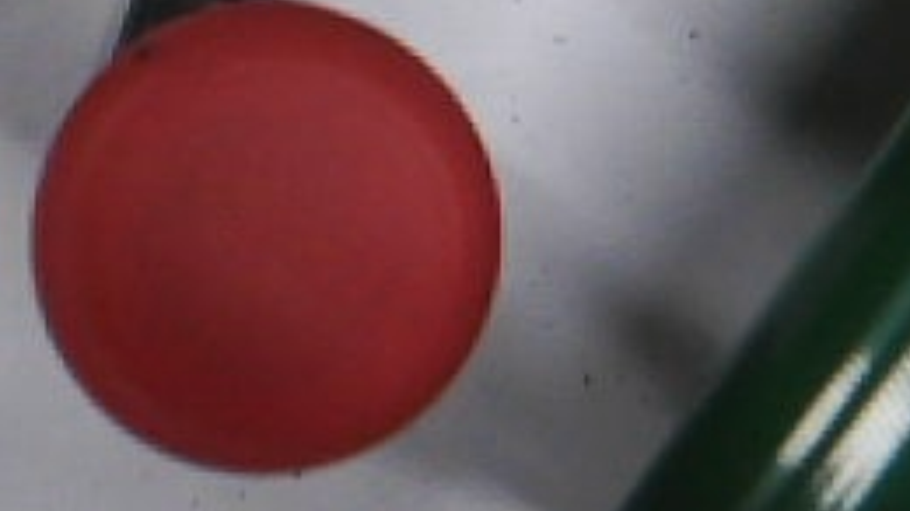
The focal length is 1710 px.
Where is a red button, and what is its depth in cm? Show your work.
Pixel: (267, 236)
Opposite edges: (267, 1), (267, 470)
Size in pixels = 470 - 1 = 469 px
Actual size ≈ 3.8 cm
Depth = focal length * actual size / size in pixels = 1710 * 3.8 / 469 = 13.9 cm
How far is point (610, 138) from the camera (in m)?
0.216
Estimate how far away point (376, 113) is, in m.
0.136
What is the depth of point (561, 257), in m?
0.218
